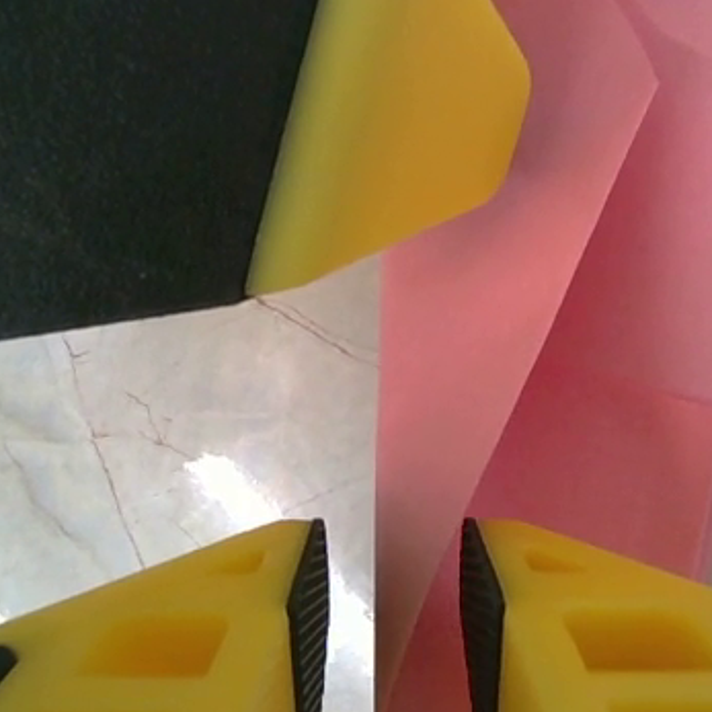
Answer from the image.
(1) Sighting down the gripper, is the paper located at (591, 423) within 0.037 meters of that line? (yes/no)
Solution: Yes
